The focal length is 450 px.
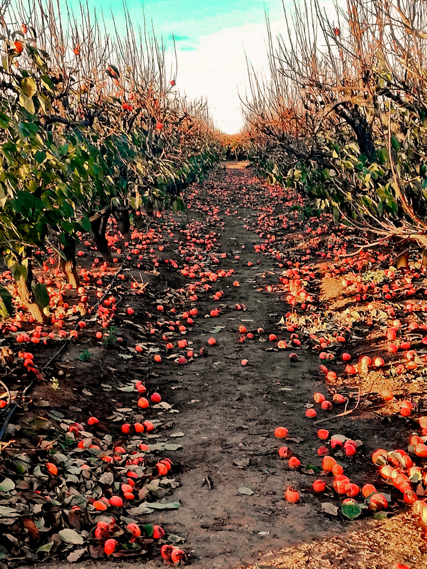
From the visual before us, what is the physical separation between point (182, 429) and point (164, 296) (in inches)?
157

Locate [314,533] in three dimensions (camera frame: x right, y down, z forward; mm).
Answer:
(636, 1562, 2793)

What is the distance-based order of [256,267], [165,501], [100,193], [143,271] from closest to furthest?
1. [165,501]
2. [100,193]
3. [143,271]
4. [256,267]

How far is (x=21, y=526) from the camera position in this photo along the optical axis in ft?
8.55

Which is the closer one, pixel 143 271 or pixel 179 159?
pixel 143 271

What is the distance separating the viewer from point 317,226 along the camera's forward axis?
12781 mm

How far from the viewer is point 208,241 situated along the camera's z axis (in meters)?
12.1

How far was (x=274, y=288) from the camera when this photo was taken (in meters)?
8.66

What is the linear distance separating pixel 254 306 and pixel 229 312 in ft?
1.69

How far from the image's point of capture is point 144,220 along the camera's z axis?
13.0 meters

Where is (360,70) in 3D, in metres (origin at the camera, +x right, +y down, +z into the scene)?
(2.02, -2.94, 6.12)

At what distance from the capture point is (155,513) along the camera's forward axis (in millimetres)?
3098

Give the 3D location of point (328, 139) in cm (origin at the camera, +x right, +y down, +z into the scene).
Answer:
(234, -295, 909)

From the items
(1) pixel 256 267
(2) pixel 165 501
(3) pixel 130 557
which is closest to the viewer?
(3) pixel 130 557

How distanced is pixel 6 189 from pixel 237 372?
3.28m

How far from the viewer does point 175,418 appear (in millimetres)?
4516

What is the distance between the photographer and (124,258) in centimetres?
916

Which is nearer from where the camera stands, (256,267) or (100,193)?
(100,193)

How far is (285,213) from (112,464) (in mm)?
14036

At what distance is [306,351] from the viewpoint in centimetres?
598

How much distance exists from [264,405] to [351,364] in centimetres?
142

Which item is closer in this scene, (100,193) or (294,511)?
(294,511)

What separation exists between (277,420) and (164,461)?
1.21 meters
